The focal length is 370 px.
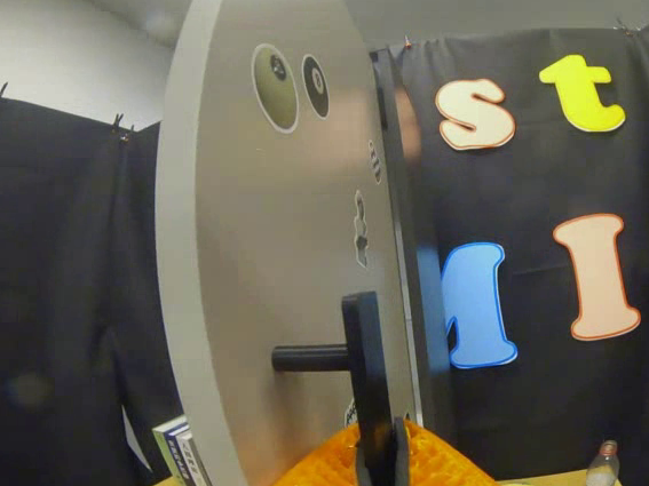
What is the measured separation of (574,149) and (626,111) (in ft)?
0.713

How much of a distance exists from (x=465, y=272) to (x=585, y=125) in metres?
0.534

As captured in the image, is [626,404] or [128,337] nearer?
[626,404]

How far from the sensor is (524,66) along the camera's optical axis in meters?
0.799

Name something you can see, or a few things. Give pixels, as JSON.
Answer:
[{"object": "pale grey shoe cabinet door", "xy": [270, 259]}, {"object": "bottle", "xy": [599, 479]}]

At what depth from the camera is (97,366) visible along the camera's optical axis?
88.1cm

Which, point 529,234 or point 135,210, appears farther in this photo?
point 135,210

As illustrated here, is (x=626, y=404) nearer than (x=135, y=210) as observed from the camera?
Yes

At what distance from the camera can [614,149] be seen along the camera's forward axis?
0.680 metres

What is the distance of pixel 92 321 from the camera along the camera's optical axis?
3.011 ft

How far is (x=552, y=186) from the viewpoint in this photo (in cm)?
74.8

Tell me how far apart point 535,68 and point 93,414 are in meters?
1.623

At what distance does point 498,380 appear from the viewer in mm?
758

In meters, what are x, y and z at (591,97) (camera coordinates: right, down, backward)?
(0.649, -0.454, -0.712)

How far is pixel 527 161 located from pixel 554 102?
215mm

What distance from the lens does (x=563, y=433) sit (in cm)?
66.0

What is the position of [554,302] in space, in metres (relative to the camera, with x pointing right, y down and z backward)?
(0.514, 0.148, -0.721)

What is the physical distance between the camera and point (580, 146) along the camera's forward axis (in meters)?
0.721
